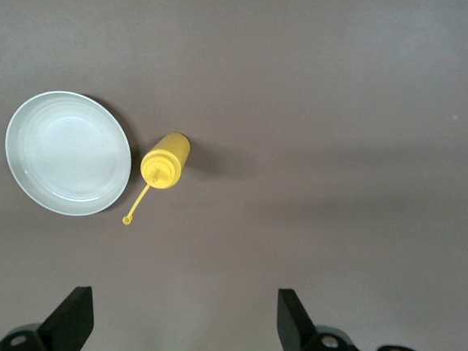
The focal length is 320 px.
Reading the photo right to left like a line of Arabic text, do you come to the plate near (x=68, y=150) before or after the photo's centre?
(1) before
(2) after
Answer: (2) after
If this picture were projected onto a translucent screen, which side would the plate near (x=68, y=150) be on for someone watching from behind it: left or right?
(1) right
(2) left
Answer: (1) right
